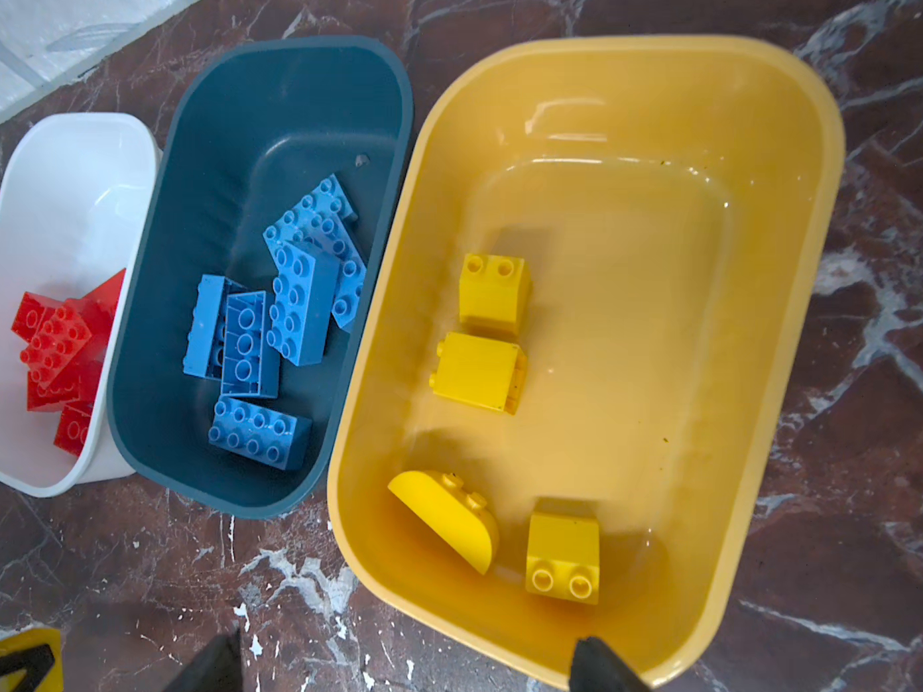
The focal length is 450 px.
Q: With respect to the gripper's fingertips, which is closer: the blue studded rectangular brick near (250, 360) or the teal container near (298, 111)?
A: The blue studded rectangular brick.
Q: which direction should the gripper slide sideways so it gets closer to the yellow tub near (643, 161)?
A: Right.
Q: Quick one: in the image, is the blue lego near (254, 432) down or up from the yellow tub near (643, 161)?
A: Down.
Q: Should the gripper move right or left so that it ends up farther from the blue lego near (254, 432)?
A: Right.
